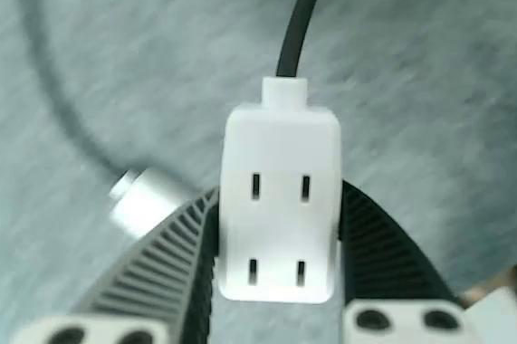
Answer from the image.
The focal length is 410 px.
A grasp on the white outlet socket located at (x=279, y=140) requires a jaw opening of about 3.2cm.
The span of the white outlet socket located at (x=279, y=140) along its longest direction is 6.1cm.
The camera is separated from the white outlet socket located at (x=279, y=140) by 10.8cm.
